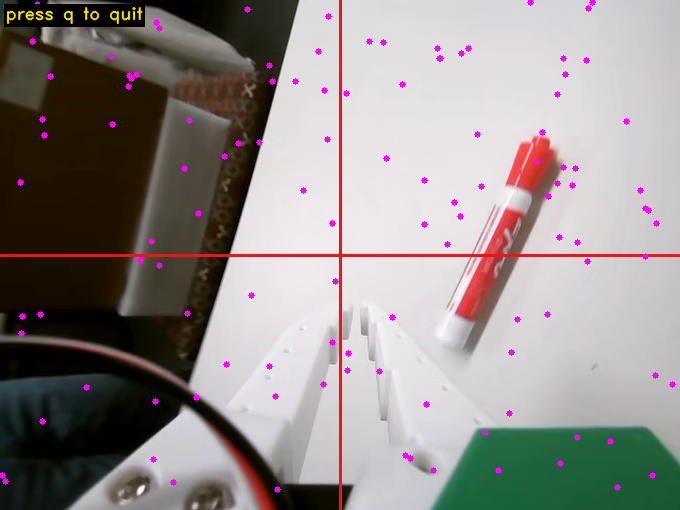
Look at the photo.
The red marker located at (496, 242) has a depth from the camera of 20.3 centimetres.
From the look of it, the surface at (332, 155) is 32.9 centimetres from the camera.
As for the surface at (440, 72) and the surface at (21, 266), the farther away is the surface at (21, 266).
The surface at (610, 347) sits 18.7 centimetres from the camera.
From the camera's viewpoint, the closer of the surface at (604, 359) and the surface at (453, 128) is the surface at (604, 359).
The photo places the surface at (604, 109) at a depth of 19.0 centimetres.
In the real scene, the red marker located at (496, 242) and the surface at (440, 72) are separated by 13.0 centimetres, point to point.
